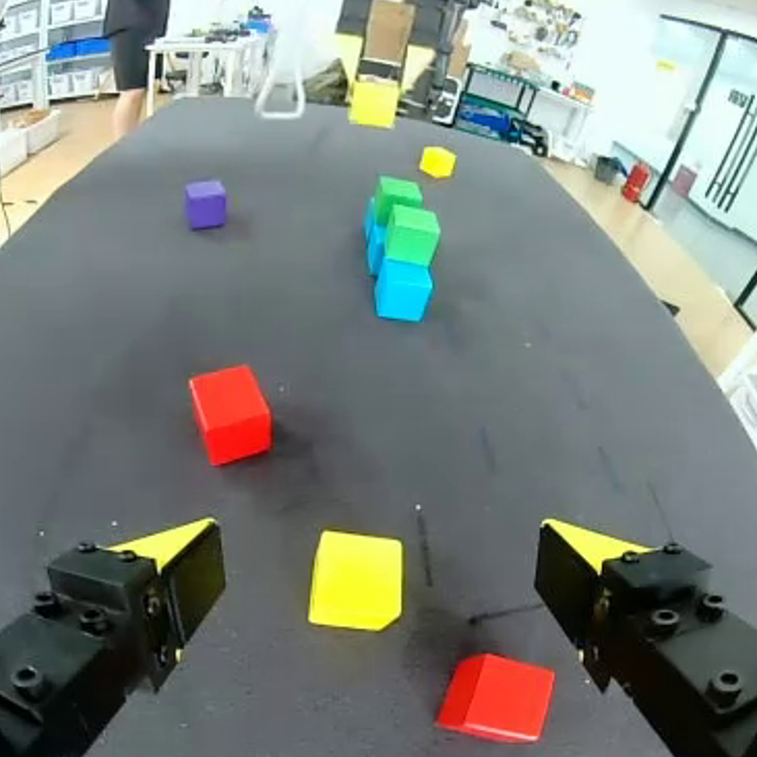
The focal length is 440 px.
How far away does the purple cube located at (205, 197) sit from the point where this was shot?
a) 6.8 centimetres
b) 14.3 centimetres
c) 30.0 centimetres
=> c
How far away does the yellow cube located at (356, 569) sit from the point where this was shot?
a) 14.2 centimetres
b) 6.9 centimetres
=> a
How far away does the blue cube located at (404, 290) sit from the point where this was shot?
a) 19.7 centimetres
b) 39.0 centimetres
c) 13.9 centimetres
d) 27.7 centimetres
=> d
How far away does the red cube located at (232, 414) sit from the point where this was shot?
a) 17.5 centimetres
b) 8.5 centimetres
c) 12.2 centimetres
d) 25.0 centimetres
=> a
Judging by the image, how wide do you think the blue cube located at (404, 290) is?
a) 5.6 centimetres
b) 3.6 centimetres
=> b
